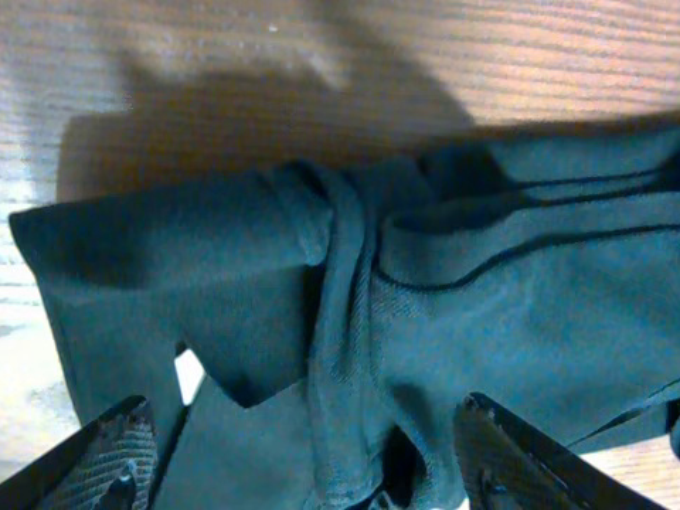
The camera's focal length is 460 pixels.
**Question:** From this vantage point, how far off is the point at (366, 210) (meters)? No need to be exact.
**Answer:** 0.14m

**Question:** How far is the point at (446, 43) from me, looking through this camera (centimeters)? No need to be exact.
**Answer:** 15cm

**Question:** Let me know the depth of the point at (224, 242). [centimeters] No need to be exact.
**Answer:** 13cm

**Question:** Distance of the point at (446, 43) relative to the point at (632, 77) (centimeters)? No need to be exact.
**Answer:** 7cm

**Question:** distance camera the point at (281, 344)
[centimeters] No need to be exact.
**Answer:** 16cm

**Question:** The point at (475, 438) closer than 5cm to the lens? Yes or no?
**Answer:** no

